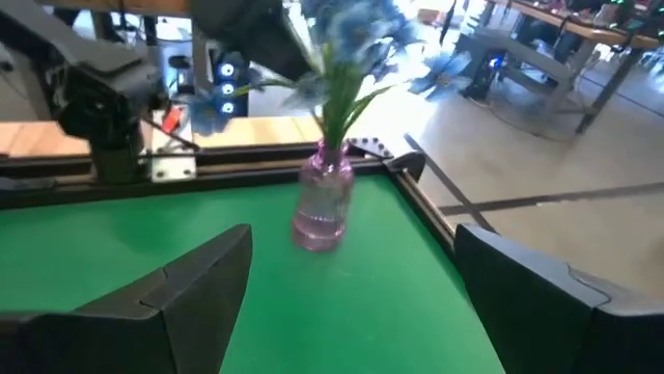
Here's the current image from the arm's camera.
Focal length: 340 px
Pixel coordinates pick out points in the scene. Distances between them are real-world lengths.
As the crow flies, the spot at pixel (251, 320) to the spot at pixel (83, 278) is 16.3cm.
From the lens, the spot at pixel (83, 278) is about 31.3cm away.
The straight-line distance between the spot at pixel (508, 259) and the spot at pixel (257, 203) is 37.7cm.
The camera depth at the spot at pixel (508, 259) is 8.1cm.
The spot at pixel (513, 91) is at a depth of 349.4cm.
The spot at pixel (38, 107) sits 122.2cm from the camera.
